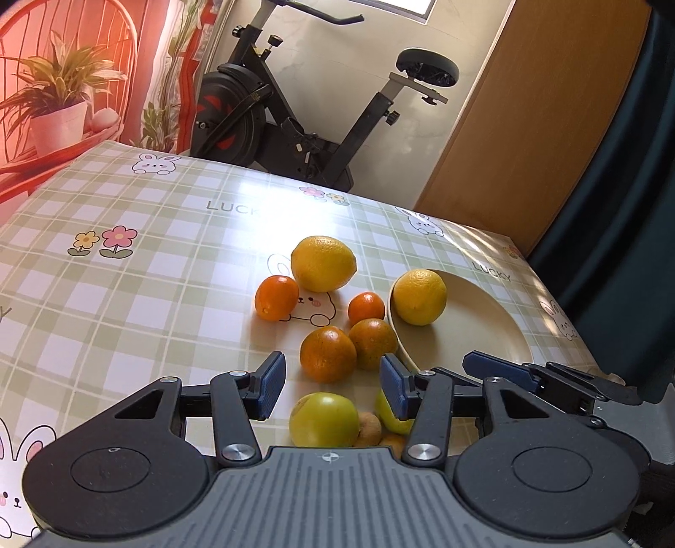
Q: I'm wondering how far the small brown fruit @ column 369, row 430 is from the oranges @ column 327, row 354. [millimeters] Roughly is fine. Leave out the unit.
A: 62
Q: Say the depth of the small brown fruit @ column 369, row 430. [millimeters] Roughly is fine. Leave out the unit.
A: 199
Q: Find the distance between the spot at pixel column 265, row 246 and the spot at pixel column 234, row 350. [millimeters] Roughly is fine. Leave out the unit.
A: 139
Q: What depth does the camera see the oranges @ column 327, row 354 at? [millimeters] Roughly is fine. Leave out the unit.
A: 222
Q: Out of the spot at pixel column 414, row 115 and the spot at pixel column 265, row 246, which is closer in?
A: spot at pixel column 265, row 246
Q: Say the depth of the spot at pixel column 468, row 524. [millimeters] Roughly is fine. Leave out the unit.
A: 38
